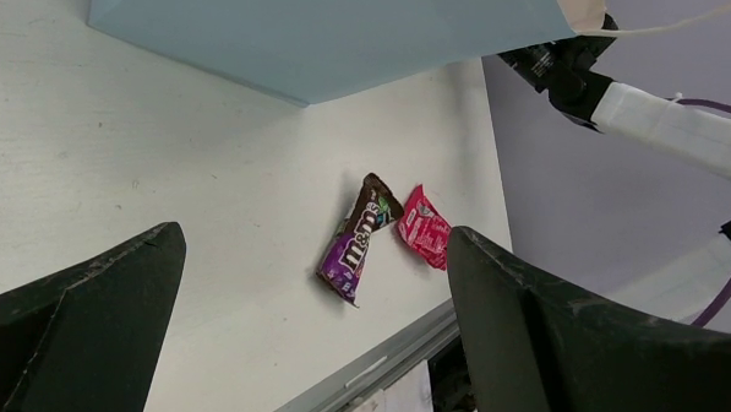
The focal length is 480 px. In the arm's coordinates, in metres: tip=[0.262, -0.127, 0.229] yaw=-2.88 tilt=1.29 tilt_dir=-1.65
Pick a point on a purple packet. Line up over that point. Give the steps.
Purple packet: pixel (361, 238)
Where the gripper would land: (48, 266)
Gap right in the picture ≈ 0.262 m
Gap up in the picture ≈ 0.042 m
Picture right, in the arm's axes = (cos(yaw), sin(yaw)) = (cos(-2.88), sin(-2.88)) = (-0.966, -0.259)
Picture up, in the arm's axes = (-sin(yaw), cos(yaw)) = (0.259, -0.966)
Move = gap right × picture right + gap up × picture up = 0.262 × (-0.966, -0.259) + 0.042 × (0.259, -0.966) = (-0.242, -0.108) m
Goal = tip + move = (0.262, -0.127) + (-0.242, -0.108) = (0.020, -0.235) m
Length of the move = √((-0.242)² + (-0.108)²) = 0.265 m
Lined up already (within 0.02 m)? 0.265 ≥ 0.02, so no
